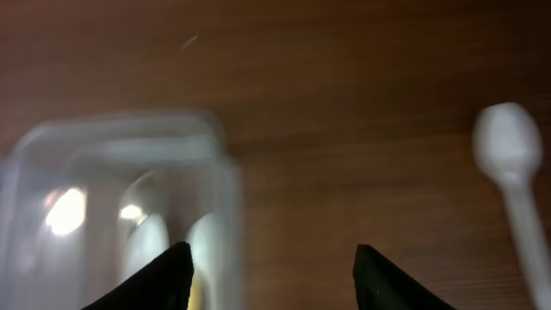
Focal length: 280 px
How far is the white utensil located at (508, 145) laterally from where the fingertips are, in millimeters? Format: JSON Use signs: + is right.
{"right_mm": 191}
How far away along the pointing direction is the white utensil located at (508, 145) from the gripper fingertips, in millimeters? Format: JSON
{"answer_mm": 138}
